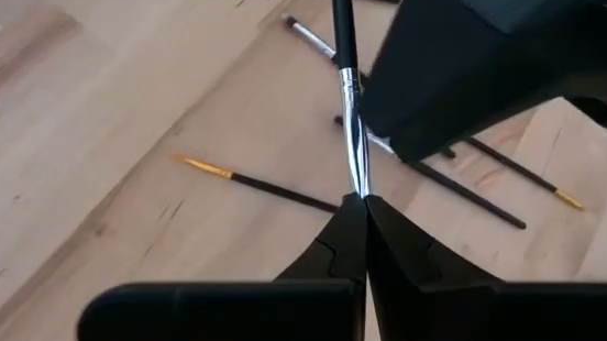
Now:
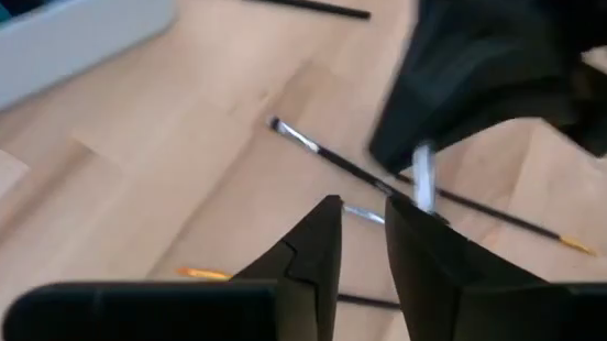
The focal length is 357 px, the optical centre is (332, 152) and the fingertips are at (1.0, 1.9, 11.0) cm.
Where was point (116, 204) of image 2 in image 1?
[103, 84]
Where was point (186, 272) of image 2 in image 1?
[180, 159]
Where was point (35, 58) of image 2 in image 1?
out of view
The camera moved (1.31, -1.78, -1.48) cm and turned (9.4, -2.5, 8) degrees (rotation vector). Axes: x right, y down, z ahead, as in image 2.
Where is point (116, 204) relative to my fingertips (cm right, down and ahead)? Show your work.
Same point in image 1: (103, 84)
Lens distortion: small
With the camera's turn undone = (103, 84) rotated by (-9.4, 2.5, -8) degrees = (124, 174)
Parallax in y = 174 − 204 = -30 px
Pixels from centre = 174 − 152 = 22 px
Depth = (focal length × move down − pixels from centre × move ahead) / parallax = (357 × (-1.78) − 22 × (-1.48)) / (-30) = (-635.46 − (-32.56)) / (-30) = -602.9 / (-30) = 20.1 cm
Right of the camera = (x − centre x) × depth / focal length = (116 − 332) × 20.1 / 357 = -12.2 cm
Down from the camera = (y − centre y) × depth / focal length = (204 − 152) × 20.1 / 357 = 2.9 cm
Offset = (right, down, depth) − fingertips = (-12.2, 2.9, 20.1) − (1.0, 1.9, 11.0) = (-13.2, 1.0, 9.1) cm
Would the fingertips close on that exact spot? no
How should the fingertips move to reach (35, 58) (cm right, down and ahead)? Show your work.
Same point in image 1: out of view, so can't triangulate
Estimated depth ≈ 19.9 cm
Right of the camera ≈ -16.8 cm
Down from the camera ≈ -5.3 cm
Offset = (right, down, depth) − fingertips = (-16.8, -5.3, 19.9) − (1.0, 1.9, 11.0) = (-17.8, -7.2, 8.9) cm
Would the fingertips close on that exact spot? no
